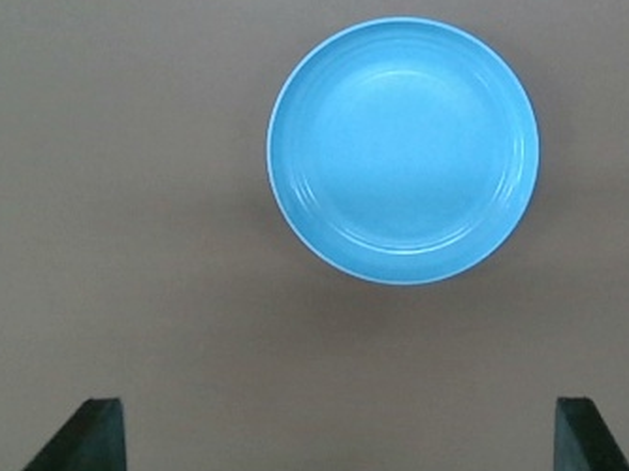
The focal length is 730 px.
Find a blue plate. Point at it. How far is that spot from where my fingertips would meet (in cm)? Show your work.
Where the fingertips would meet: pixel (342, 414), depth ≈ 16.4 cm
Blue plate: pixel (402, 149), depth ≈ 54.8 cm
Forward = object depth − fingertip depth = 54.8 − 16.4 = 38.4 cm
Right of the fingertips ≈ 2.1 cm
Down from the fingertips ≈ -5.4 cm
Distance = √(forward² + right² + down²) = √(38.4² + 2.1² + (-5.4)²) = 38.8 cm
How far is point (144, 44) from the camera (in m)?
0.544
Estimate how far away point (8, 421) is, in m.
0.590
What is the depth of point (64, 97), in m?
0.551
